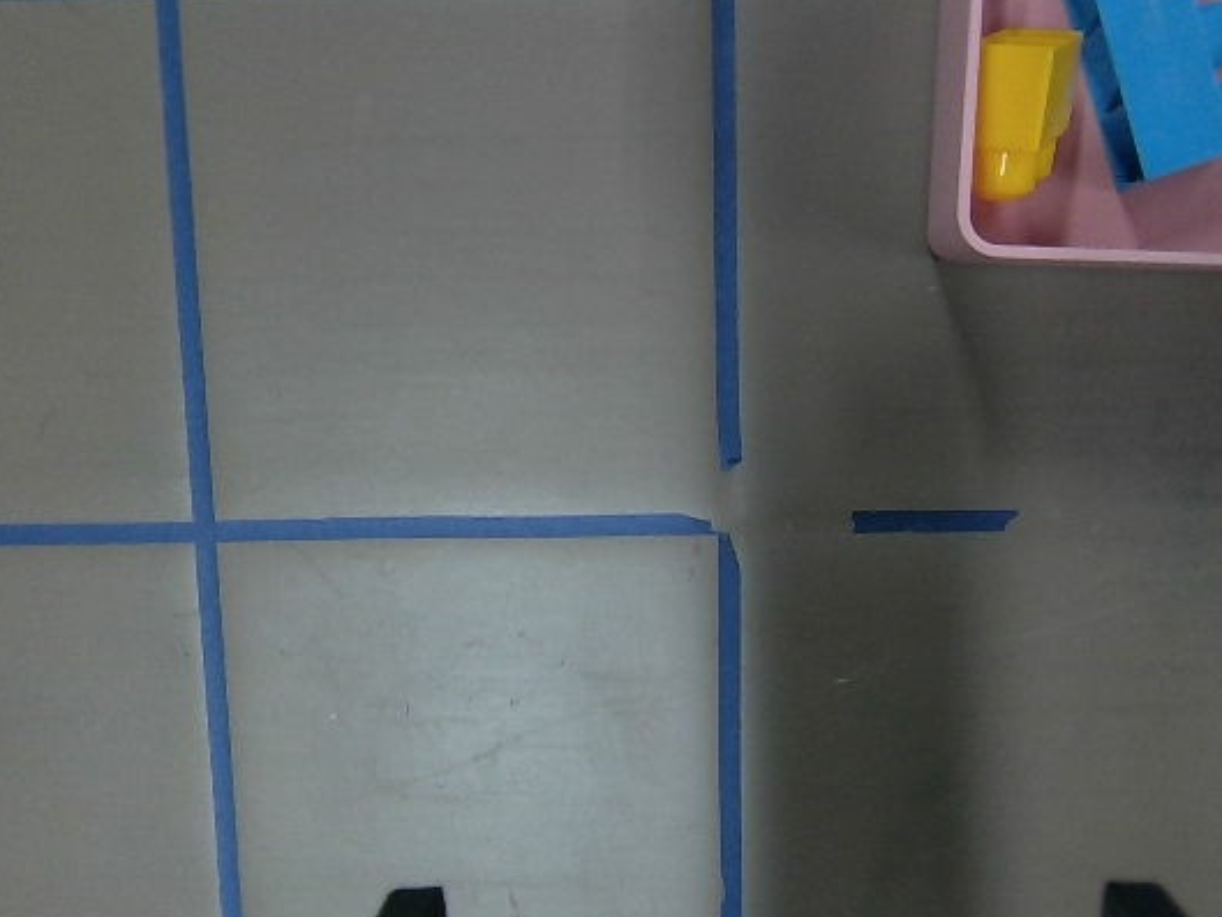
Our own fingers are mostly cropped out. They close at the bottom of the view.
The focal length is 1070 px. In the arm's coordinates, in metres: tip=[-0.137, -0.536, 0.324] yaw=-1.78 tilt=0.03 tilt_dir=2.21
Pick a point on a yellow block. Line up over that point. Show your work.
Yellow block: pixel (1026, 68)
Going straight down, the gripper lands at: (738, 544)
Error right in the picture ≈ 0.106 m
Error up in the picture ≈ 0.189 m
Picture right, in the arm's axes = (cos(yaw), sin(yaw)) = (cos(-1.78), sin(-1.78)) = (-0.208, -0.978)
Picture up, in the arm's axes = (-sin(yaw), cos(yaw)) = (0.978, -0.208)
Move = error right × picture right + error up × picture up = 0.106 × (-0.208, -0.978) + 0.189 × (0.978, -0.208) = (0.163, -0.143) m
New position = tip + move = (-0.137, -0.536) + (0.163, -0.143) = (0.026, -0.679) m
Distance to move = √(0.163² + (-0.143)²) = 0.217 m
Already lined up (within 0.02 m)? 0.217 ≥ 0.02, so no
